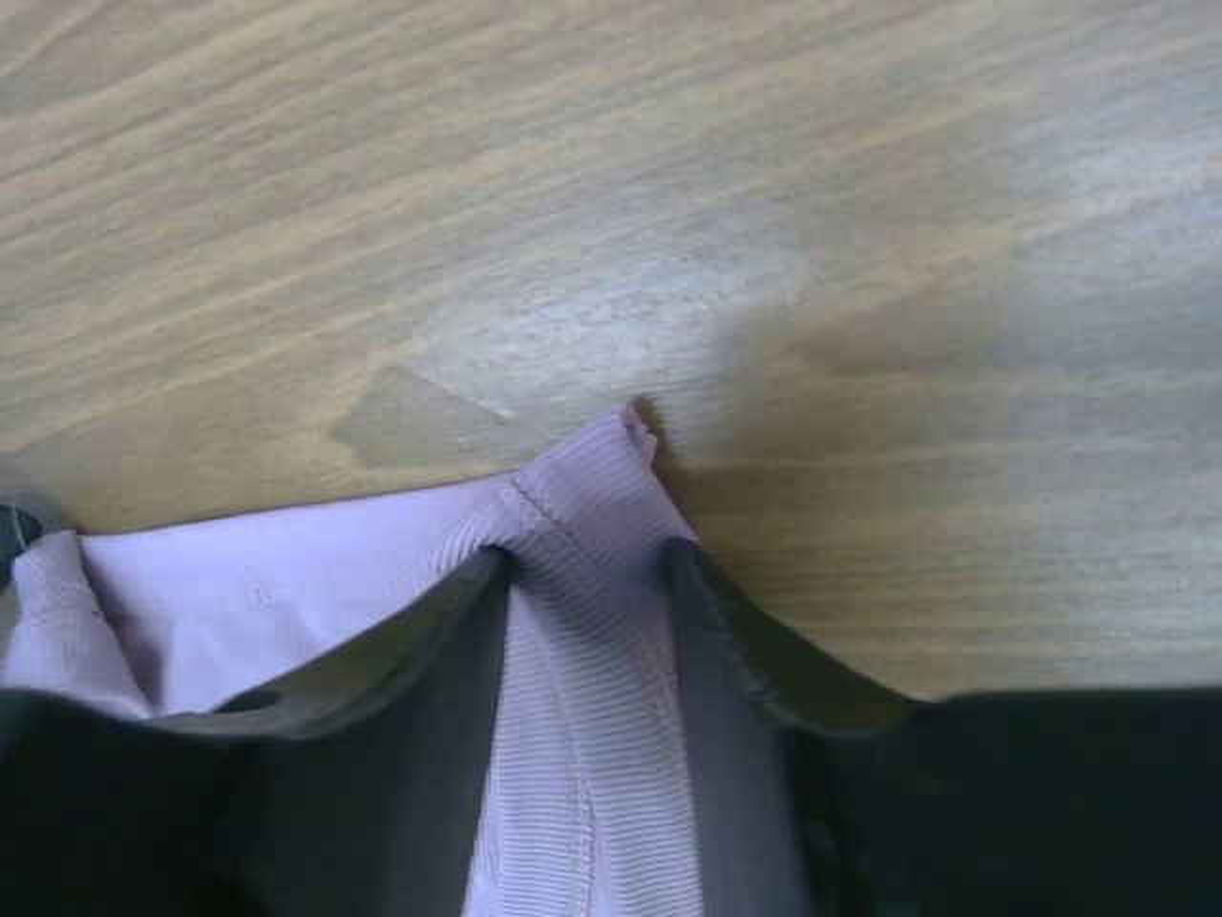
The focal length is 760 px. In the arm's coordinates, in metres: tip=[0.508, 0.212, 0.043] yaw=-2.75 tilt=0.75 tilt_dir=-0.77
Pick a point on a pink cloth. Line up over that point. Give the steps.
Pink cloth: pixel (159, 621)
Where the gripper would land: (588, 561)
Error right in the picture ≈ -0.135 m
Error up in the picture ≈ -0.035 m
Picture right, in the arm's axes = (cos(yaw), sin(yaw)) = (cos(-2.75), sin(-2.75)) = (-0.924, -0.382)
Picture up, in the arm's axes = (-sin(yaw), cos(yaw)) = (0.382, -0.924)
Move = error right * picture right + error up * picture up = -0.135 * (-0.924, -0.382) + (-0.035) * (0.382, -0.924) = (0.111, 0.084) m
New position = tip + move = (0.508, 0.212) + (0.111, 0.084) = (0.619, 0.296) m
Distance to move = sqrt(0.111^2 + 0.084^2) = 0.139 m
Lined up before moving (within 0.02 m)? 0.139 >= 0.02, so no
